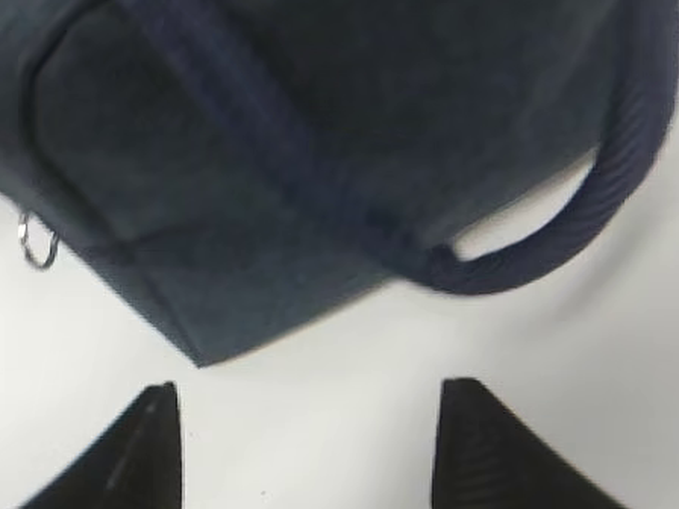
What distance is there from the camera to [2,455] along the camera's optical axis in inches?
11.67

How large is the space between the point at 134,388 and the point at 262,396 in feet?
0.17

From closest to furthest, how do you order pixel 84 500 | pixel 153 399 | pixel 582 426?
pixel 84 500
pixel 153 399
pixel 582 426

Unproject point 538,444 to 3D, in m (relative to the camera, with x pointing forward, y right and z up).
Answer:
(0.094, 0.025, -0.024)

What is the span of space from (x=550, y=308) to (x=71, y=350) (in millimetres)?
201

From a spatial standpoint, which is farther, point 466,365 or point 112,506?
point 466,365

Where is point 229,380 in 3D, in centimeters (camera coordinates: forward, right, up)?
(31.3, -4.7, -5.4)

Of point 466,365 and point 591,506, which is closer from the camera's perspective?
point 591,506

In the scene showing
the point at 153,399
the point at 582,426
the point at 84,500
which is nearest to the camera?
the point at 84,500

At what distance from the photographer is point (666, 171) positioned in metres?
0.33

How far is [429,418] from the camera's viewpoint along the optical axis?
0.29 m

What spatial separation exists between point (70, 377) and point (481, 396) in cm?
23.9

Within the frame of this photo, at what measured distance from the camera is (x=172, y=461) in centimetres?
10.9

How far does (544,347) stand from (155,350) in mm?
160

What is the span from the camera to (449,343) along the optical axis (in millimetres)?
309

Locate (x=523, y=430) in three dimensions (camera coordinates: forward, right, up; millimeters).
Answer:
(97, 24, -23)

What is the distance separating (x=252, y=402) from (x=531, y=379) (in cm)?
11.3

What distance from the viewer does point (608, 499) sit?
0.270 ft

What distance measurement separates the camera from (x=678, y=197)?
0.32 meters

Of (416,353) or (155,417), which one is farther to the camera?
(416,353)

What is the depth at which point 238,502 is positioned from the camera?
0.29 metres

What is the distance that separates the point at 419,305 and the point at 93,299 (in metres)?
0.14

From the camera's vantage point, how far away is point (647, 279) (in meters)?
0.31
